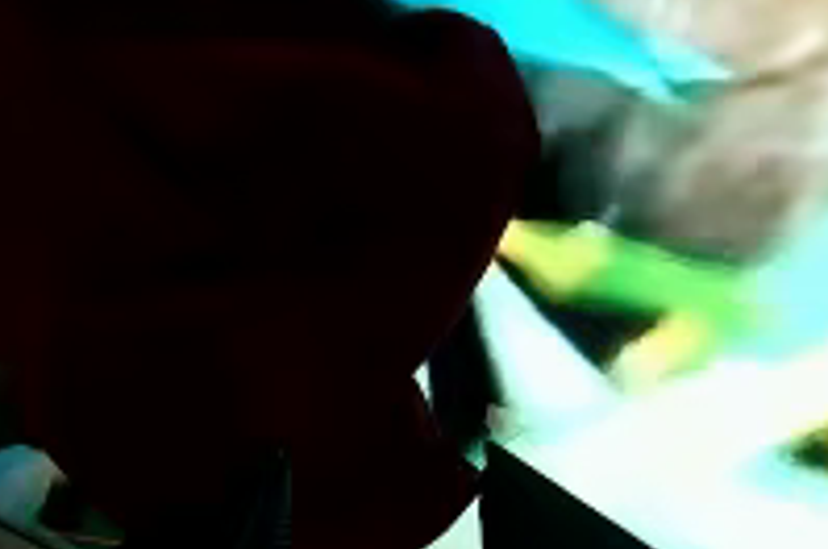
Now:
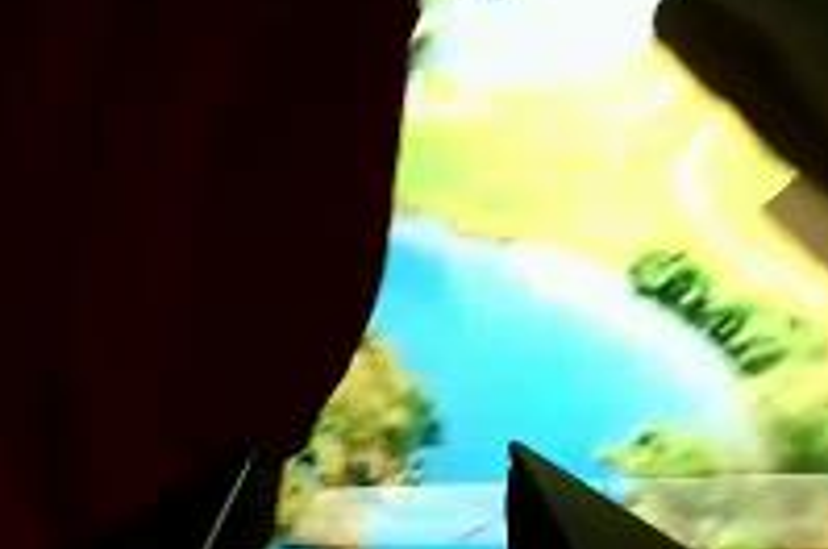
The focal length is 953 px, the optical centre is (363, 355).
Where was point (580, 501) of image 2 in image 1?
on the gripper
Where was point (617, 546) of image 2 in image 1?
on the gripper
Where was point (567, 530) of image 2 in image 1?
on the gripper
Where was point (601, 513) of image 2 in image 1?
on the gripper
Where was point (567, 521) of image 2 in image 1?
on the gripper
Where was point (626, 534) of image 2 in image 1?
on the gripper
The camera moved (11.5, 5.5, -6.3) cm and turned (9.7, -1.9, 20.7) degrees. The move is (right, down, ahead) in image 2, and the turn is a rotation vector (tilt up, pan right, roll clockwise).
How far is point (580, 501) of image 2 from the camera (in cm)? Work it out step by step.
Match in image 1: it moves with the camera, so can't triangulate
Estimated depth ≈ 17.4 cm
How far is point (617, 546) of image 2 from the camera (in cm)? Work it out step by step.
Match in image 1: it moves with the camera, so can't triangulate
Estimated depth ≈ 15.7 cm
